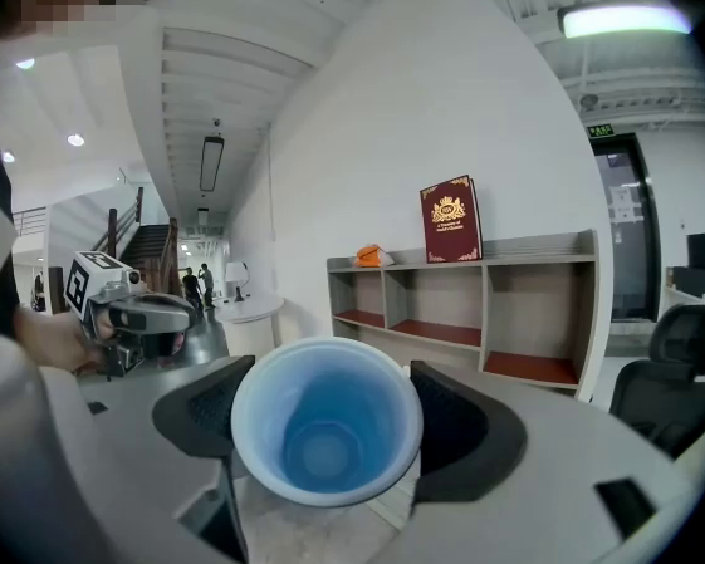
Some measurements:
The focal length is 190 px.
Question: Give me the range from the camera to the red book @ 450,220.
[a] 58 inches [b] 11 inches [c] 19 inches [d] 33 inches
Answer: [c]

Question: camera to the shelf @ 476,309 distance pls
[a] 38 inches [b] 69 inches [c] 123 inches [d] 21 inches
Answer: [d]

Question: What's the camera depth reading for the blue cup @ 326,422?
[a] 4 inches [b] 2 inches
Answer: [a]

